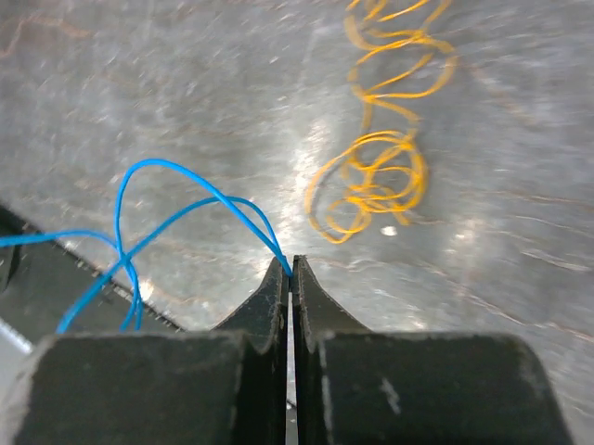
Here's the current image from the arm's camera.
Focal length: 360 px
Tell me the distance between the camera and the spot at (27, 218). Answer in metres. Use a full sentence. The distance from the camera to the spot at (27, 218) is 0.344 m.
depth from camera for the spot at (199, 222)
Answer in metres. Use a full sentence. Measured from the camera, the spot at (199, 222) is 0.277 m away.
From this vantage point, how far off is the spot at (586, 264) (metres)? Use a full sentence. Measured from the camera, the spot at (586, 264) is 0.195 m away.
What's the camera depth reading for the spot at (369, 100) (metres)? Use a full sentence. Along the camera's viewing axis, the spot at (369, 100) is 0.222 m out.
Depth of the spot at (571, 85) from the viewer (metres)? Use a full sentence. The photo places the spot at (571, 85) at a depth of 0.187 m.
